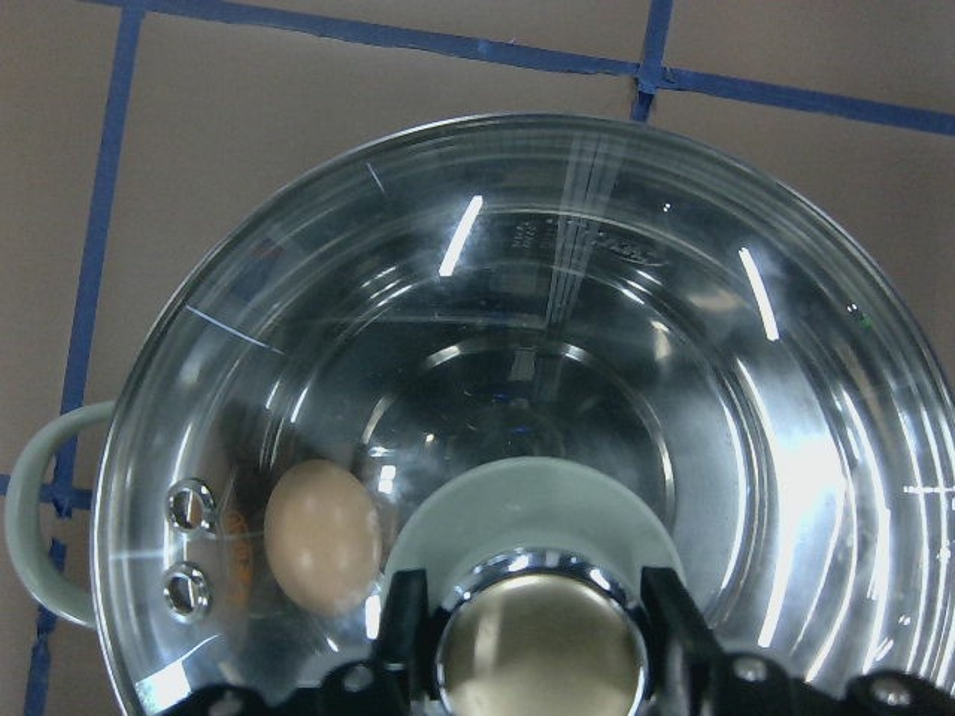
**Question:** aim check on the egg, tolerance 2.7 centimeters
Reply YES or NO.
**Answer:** NO

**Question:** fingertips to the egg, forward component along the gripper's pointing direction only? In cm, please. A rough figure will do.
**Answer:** approximately 6 centimeters

